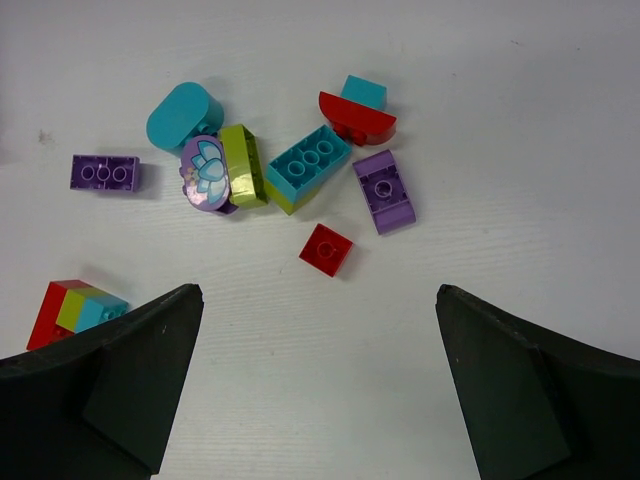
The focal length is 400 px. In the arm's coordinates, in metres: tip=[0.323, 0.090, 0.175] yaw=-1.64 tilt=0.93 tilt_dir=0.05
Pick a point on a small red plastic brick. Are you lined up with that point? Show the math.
Small red plastic brick: at (325, 250)
Spot straight below the gripper: (355, 278)
Error right in the picture ≈ -0.022 m
Error up in the picture ≈ 0.023 m
Picture right, in the arm's axes = (cos(yaw), sin(yaw)) = (cos(-1.64), sin(-1.64)) = (-0.069, -0.998)
Picture up, in the arm's axes = (-sin(yaw), cos(yaw)) = (0.998, -0.069)
Move = error right · picture right + error up · picture up = -0.022 · (-0.069, -0.998) + 0.023 · (0.998, -0.069) = (0.024, 0.020) m
New position = tip + move = (0.323, 0.090) + (0.024, 0.020) = (0.347, 0.110) m
Distance to move = √(0.024² + 0.020²) = 0.031 m
Lined up (within 0.02 m)? 0.031 ≥ 0.02, so no
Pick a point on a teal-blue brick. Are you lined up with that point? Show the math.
Teal-blue brick: at (316, 157)
Spot straight below the gripper: (355, 278)
Error right in the picture ≈ -0.027 m
Error up in the picture ≈ 0.094 m
Picture right, in the arm's axes = (cos(yaw), sin(yaw)) = (cos(-1.64), sin(-1.64)) = (-0.069, -0.998)
Picture up, in the arm's axes = (-sin(yaw), cos(yaw)) = (0.998, -0.069)
Move = error right · picture right + error up · picture up = -0.027 · (-0.069, -0.998) + 0.094 · (0.998, -0.069) = (0.096, 0.020) m
New position = tip + move = (0.323, 0.090) + (0.096, 0.020) = (0.419, 0.110) m
Distance to move = √(0.096² + 0.020²) = 0.098 m
Lined up (within 0.02 m)? 0.098 ≥ 0.02, so no
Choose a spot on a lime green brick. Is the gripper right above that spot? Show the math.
Lime green brick: at (238, 140)
Spot straight below the gripper: (355, 278)
Error right in the picture ≈ -0.089 m
Error up in the picture ≈ 0.110 m
Picture right, in the arm's axes = (cos(yaw), sin(yaw)) = (cos(-1.64), sin(-1.64)) = (-0.069, -0.998)
Picture up, in the arm's axes = (-sin(yaw), cos(yaw)) = (0.998, -0.069)
Move = error right · picture right + error up · picture up = -0.089 · (-0.069, -0.998) + 0.110 · (0.998, -0.069) = (0.116, 0.081) m
New position = tip + move = (0.323, 0.090) + (0.116, 0.081) = (0.439, 0.171) m
Distance to move = √(0.116² + 0.081²) = 0.141 m
Lined up (within 0.02 m)? 0.141 ≥ 0.02, so no
